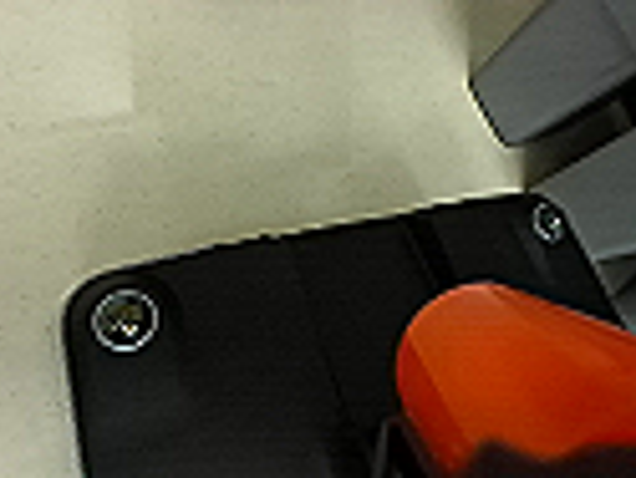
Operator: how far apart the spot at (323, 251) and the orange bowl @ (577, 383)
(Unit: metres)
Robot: It's about 0.458m.
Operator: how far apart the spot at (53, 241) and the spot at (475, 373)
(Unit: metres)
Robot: It's about 0.744m.
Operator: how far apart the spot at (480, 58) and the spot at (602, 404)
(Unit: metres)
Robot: It's about 1.210m.
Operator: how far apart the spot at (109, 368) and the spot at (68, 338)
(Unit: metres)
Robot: It's about 0.046m.
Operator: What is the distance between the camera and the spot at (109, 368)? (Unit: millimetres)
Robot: Around 429mm.
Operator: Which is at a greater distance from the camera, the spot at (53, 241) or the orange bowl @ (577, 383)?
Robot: The spot at (53, 241) lies farther out.
